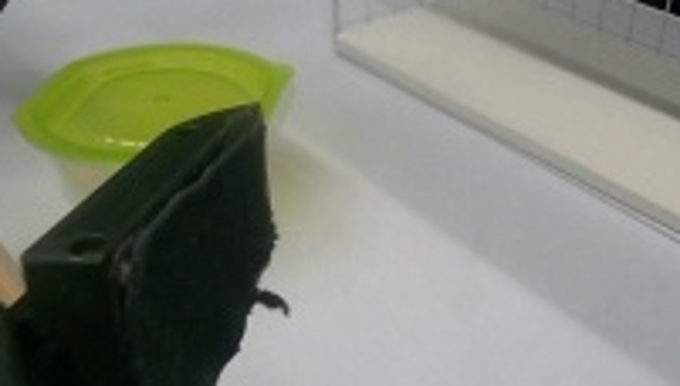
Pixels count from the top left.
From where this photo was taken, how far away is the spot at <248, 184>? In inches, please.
approx. 3.6 inches
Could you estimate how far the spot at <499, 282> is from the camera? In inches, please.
approx. 12.6 inches
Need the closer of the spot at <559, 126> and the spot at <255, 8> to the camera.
the spot at <559, 126>
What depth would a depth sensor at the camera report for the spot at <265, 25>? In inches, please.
approx. 21.5 inches
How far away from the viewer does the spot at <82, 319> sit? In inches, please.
approx. 2.7 inches
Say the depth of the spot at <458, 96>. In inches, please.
approx. 16.9 inches
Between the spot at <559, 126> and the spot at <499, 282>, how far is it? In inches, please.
approx. 4.8 inches
